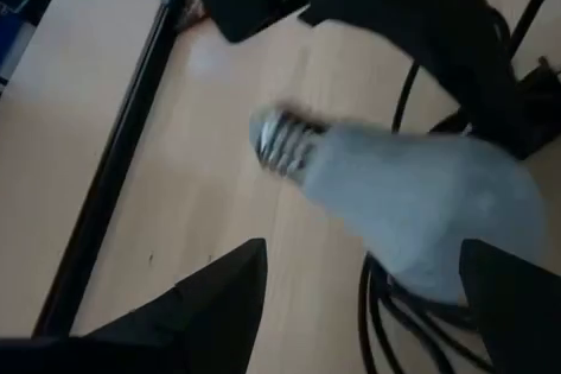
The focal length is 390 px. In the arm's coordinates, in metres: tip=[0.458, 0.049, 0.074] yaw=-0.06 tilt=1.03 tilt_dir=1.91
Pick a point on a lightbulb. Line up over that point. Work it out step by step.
Lightbulb: pixel (424, 191)
Going straight down, the gripper lands at: (413, 286)
Error right in the image ≈ 0.016 m
Error up in the image ≈ 0.023 m
Image right, in the arm's axes = (cos(yaw), sin(yaw)) = (cos(-0.06), sin(-0.06)) = (0.998, -0.060)
Image up, in the arm's axes = (-sin(yaw), cos(yaw)) = (0.060, 0.998)
Move = error right × image right + error up × image up = 0.016 × (0.998, -0.060) + 0.023 × (0.060, 0.998) = (0.017, 0.022) m
New position = tip + move = (0.458, 0.049) + (0.017, 0.022) = (0.475, 0.071) m
Distance to move = √(0.017² + 0.022²) = 0.028 m
Lined up before moving (within 0.02 m)? 0.028 ≥ 0.02, so no
